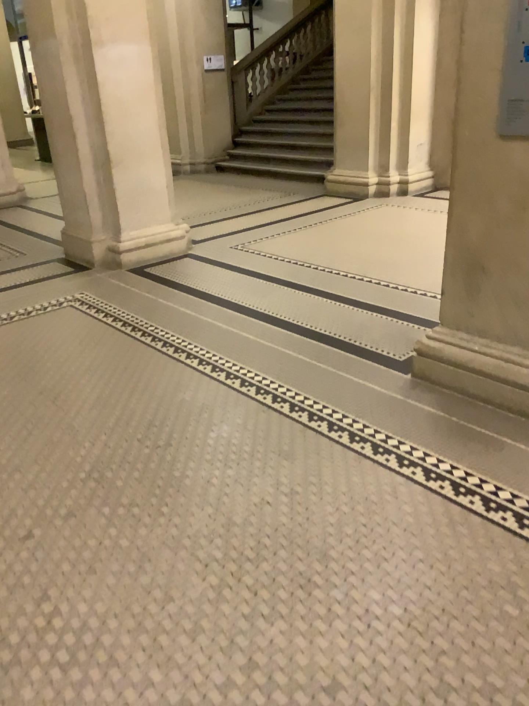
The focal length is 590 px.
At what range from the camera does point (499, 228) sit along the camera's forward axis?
98.9 inches

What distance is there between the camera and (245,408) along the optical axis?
9.32ft

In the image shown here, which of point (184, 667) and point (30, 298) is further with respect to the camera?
point (30, 298)

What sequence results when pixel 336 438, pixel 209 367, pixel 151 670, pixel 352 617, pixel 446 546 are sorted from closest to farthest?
pixel 151 670 < pixel 352 617 < pixel 446 546 < pixel 336 438 < pixel 209 367

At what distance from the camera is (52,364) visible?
11.2ft

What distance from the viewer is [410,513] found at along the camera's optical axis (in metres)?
2.11

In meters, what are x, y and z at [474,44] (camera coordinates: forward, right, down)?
(2.33, 0.84, -1.20)

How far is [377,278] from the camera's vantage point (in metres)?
4.45

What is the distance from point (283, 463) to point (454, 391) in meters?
1.00

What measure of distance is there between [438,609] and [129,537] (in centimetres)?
105

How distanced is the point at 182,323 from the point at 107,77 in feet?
7.66

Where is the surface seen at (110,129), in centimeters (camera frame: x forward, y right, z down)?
(491, -128, -180)

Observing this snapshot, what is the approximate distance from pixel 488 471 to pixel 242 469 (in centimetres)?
97

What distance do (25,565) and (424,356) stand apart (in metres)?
2.01

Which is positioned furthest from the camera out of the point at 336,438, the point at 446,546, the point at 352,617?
the point at 336,438

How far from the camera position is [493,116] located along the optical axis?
238 cm

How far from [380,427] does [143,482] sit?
1054 millimetres

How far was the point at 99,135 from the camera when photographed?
482cm

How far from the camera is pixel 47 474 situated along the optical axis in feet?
8.02

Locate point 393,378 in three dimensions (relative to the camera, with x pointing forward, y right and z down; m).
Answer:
(3.01, 0.67, 0.17)

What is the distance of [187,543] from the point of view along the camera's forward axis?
2.03 metres

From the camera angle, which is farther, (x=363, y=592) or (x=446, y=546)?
(x=446, y=546)

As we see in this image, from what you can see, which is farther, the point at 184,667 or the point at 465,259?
the point at 465,259
